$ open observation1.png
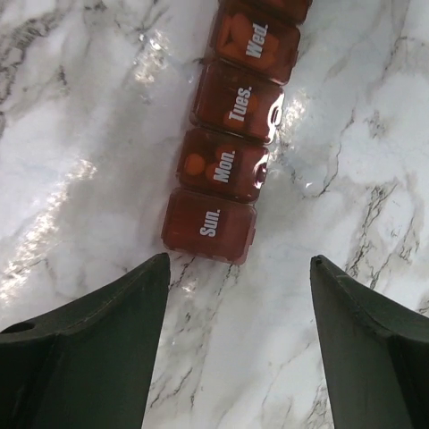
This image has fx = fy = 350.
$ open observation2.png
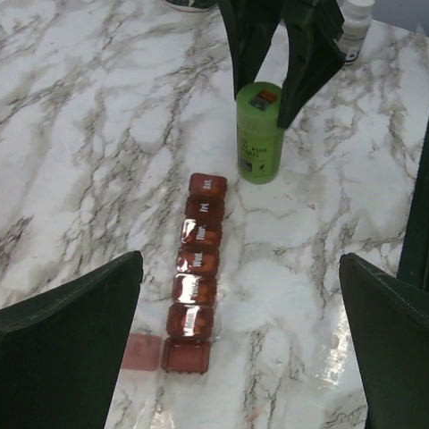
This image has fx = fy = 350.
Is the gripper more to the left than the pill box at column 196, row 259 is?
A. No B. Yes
A.
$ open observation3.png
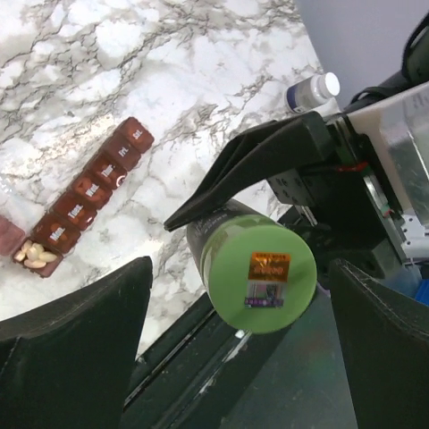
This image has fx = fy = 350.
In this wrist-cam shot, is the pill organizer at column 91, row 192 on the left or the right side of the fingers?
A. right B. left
B.
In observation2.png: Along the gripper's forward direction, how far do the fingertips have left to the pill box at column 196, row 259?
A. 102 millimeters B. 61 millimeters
A.
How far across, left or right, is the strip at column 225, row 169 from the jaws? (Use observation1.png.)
Left by 7 millimeters
